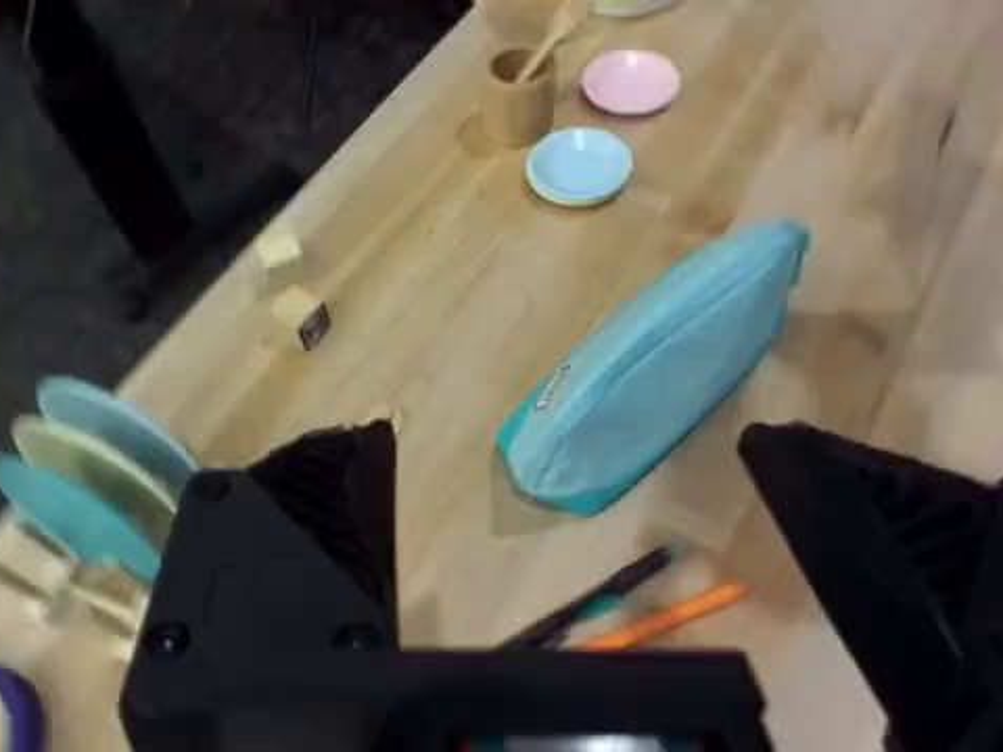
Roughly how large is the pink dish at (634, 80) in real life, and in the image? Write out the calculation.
True size ≈ 8.0 cm
Edge pixels: (581, 82), (680, 82)
Apparent size = 680 - 581 = 99 px
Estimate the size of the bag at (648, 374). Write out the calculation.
True size ≈ 22.1 cm
Edge pixels: (529, 494), (798, 225)
Apparent size = √((798 - 529)² + (494 - 225)²) = 380 px
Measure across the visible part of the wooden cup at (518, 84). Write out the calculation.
True size ≈ 7.4 cm
Edge pixels: (518, 49), (518, 145)
Apparent size = 145 - 49 = 96 px
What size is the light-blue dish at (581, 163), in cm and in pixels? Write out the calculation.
True size ≈ 8.1 cm
Edge pixels: (525, 167), (632, 167)
Apparent size = 632 - 525 = 107 px
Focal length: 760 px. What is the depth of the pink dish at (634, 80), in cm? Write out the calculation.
Distance from the camera = focal length · true size / apparent size = 760 · 8.0 / 99 = 61.4 cm
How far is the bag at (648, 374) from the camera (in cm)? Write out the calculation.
Distance from the camera = focal length · true size / apparent size = 760 · 22.1 / 380 = 44.2 cm
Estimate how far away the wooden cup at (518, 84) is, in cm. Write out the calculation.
Distance from the camera = focal length · true size / apparent size = 760 · 7.4 / 96 = 58.6 cm
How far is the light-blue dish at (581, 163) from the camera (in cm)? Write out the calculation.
Distance from the camera = focal length · true size / apparent size = 760 · 8.1 / 107 = 57.5 cm
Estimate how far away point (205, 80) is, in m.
2.12
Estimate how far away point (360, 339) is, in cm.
54.9
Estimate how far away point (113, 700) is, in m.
0.44
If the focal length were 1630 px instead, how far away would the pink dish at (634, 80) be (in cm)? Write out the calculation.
Distance from the camera = focal length · true size / apparent size = 1630 · 8.0 / 99 = 131.7 cm
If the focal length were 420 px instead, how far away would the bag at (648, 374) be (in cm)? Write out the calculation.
Distance from the camera = focal length · true size / apparent size = 420 · 22.1 / 380 = 24.4 cm
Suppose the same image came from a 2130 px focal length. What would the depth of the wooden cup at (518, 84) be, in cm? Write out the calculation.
Distance from the camera = focal length · true size / apparent size = 2130 · 7.4 / 96 = 164.2 cm
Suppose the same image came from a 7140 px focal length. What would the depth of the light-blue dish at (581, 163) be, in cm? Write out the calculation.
Distance from the camera = focal length · true size / apparent size = 7140 · 8.1 / 107 = 540.5 cm
